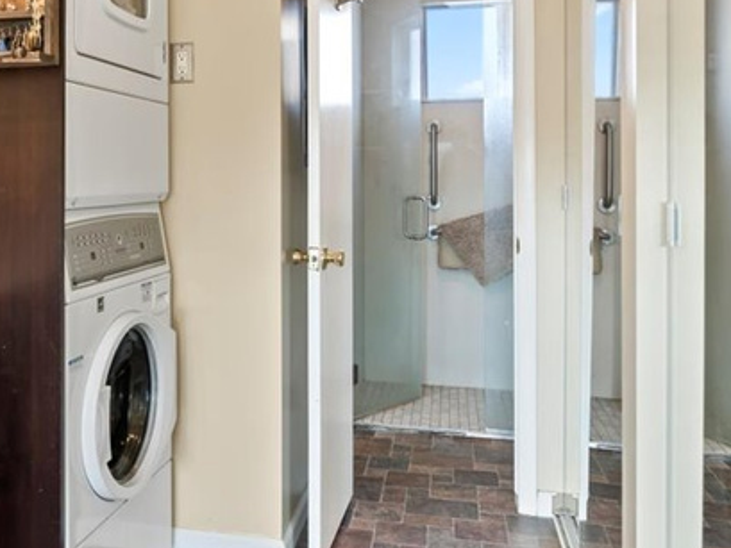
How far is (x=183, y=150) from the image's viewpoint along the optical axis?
2.47 m

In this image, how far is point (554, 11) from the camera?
296 centimetres

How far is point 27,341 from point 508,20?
254cm

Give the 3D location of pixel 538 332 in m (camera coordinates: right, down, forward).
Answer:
(0.63, 0.20, 3.14)

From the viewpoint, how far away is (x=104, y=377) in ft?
6.49

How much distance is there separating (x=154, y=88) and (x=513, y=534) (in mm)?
2046

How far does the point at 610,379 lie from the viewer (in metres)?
2.23

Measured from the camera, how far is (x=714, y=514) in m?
1.49

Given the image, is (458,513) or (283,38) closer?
(283,38)

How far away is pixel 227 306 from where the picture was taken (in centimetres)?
253

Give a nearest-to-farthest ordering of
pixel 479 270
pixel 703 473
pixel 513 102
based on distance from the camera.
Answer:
pixel 703 473, pixel 513 102, pixel 479 270

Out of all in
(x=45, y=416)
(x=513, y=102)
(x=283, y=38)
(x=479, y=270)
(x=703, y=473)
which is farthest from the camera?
(x=479, y=270)

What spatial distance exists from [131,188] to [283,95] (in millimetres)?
634

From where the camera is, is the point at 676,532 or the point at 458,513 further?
the point at 458,513

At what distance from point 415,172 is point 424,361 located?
1.04 meters

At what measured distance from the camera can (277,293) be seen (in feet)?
8.22

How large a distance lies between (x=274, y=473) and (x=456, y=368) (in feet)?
6.26

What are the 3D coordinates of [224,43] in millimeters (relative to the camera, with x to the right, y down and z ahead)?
(-484, -779, 2408)

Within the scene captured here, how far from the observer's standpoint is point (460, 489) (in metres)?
3.39

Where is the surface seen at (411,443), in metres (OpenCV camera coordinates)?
(0.17, 0.79, 3.90)

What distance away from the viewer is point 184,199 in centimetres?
249

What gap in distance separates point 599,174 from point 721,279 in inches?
47.0

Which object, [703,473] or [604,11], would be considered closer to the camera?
[703,473]
